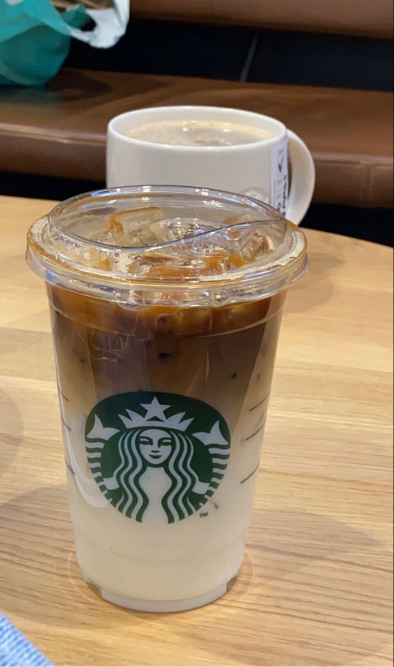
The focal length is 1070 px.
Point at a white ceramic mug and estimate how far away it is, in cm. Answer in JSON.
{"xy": [215, 160], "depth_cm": 57.5}
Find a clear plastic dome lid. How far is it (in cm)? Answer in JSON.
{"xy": [167, 245], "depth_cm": 38.0}
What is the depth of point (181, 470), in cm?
38.4
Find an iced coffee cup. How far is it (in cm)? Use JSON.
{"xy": [163, 379], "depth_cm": 36.9}
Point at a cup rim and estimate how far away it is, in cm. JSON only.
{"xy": [121, 283], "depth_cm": 35.7}
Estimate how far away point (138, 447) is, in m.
0.38
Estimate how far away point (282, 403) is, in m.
0.55
